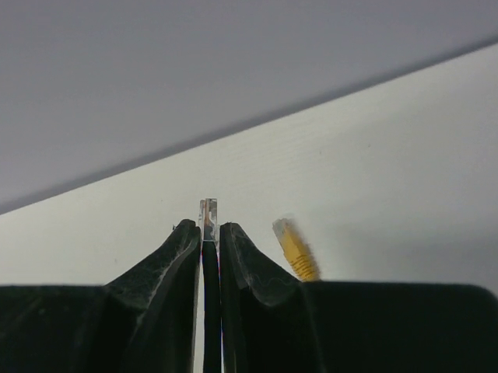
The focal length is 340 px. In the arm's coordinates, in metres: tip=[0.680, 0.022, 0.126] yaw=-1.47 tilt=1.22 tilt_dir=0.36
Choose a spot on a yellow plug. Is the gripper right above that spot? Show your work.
Yellow plug: at (297, 254)
Spot straight below the gripper: (295, 245)
Offset right in the image ≈ 0.001 m
Offset up in the image ≈ -0.007 m
Image right, in the arm's axes = (cos(yaw), sin(yaw)) = (cos(-1.47), sin(-1.47)) = (0.101, -0.995)
Image up, in the arm's axes = (-sin(yaw), cos(yaw)) = (0.995, 0.101)
Move = offset right × image right + offset up × image up = 0.001 × (0.101, -0.995) + (-0.007) × (0.995, 0.101) = (-0.007, -0.002) m
New position = tip + move = (0.680, 0.022) + (-0.007, -0.002) = (0.673, 0.020) m
Distance to move = √((-0.007)² + (-0.002)²) = 0.007 m
Lined up (within 0.02 m)? 0.007 < 0.02, so yes
